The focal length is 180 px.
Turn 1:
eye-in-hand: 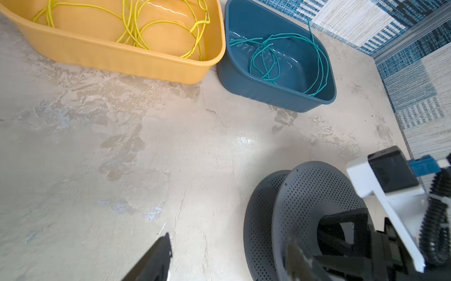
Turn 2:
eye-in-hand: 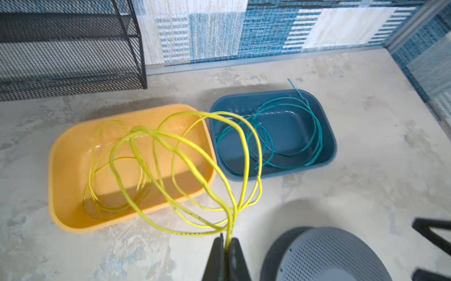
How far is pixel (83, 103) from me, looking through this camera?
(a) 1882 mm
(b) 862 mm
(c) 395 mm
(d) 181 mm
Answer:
(c)
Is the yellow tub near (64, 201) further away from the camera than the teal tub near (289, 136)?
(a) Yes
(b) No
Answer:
(b)
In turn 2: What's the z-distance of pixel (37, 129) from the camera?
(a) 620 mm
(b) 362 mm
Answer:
(b)
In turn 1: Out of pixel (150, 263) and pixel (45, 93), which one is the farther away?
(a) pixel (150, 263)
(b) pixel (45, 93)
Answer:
(b)
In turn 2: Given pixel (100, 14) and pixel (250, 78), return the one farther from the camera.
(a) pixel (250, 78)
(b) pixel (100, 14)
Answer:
(a)
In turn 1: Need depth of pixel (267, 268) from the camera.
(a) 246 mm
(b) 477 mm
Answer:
(a)
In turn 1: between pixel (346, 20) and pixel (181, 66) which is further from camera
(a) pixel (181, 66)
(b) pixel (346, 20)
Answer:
(b)
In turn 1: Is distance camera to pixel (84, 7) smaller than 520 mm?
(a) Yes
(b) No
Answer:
(a)
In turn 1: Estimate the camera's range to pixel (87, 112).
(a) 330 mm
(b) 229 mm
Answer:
(b)
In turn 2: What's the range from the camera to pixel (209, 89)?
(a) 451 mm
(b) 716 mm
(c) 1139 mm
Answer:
(a)
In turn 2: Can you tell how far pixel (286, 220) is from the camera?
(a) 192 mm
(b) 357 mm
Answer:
(b)
